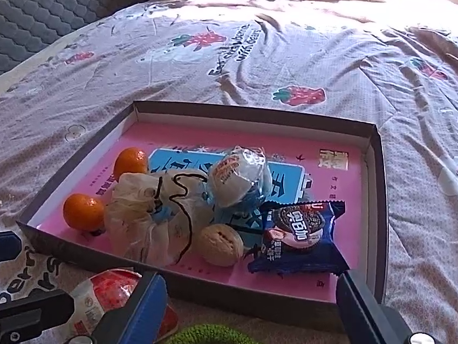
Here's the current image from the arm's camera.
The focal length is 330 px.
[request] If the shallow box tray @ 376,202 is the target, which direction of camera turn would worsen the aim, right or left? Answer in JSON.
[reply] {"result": "left"}
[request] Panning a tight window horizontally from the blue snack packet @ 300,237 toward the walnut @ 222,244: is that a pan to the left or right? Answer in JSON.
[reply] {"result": "left"}
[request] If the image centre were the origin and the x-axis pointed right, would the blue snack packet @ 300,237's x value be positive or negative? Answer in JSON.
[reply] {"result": "positive"}
